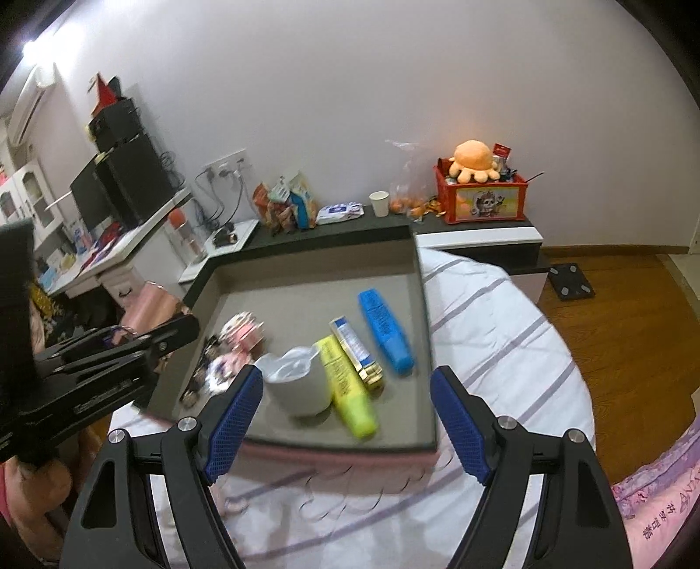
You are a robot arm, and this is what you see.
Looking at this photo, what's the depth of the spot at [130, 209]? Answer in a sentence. In camera coordinates, the spot at [130, 209] has a depth of 82.8 centimetres.
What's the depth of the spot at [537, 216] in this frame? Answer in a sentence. The z-distance from the camera to the spot at [537, 216] is 104.1 centimetres.
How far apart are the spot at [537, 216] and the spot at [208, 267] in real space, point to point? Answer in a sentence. Measured in 3D, the distance from the spot at [537, 216] to the spot at [208, 267] is 138.6 centimetres.
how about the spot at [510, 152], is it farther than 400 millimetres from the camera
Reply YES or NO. YES
